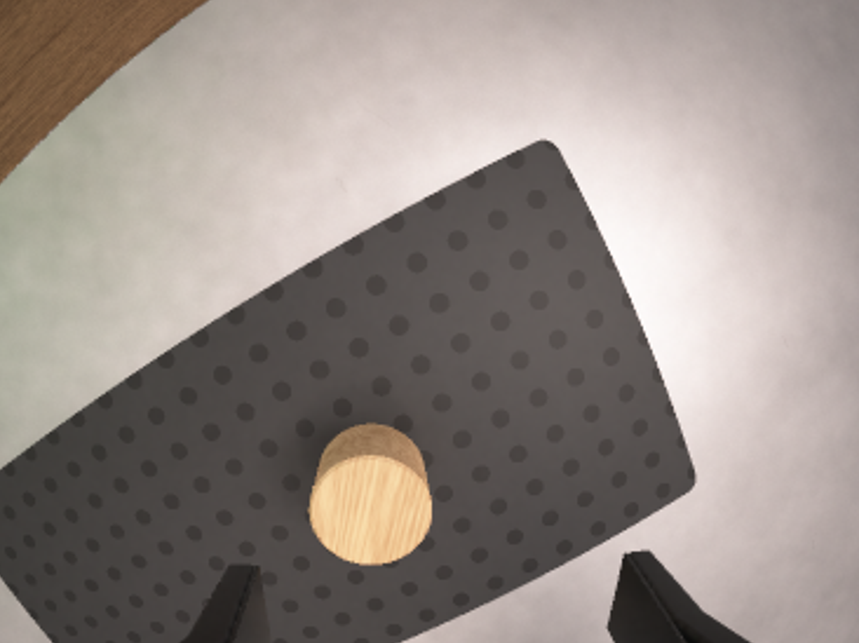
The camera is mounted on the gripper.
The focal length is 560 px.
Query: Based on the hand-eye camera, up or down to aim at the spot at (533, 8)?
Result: Up
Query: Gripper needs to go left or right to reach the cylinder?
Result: Left
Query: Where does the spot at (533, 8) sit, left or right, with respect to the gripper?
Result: Right
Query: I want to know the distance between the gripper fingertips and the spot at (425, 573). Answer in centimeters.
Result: 21.2 centimeters
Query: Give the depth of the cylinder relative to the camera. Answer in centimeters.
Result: 23.8 centimeters
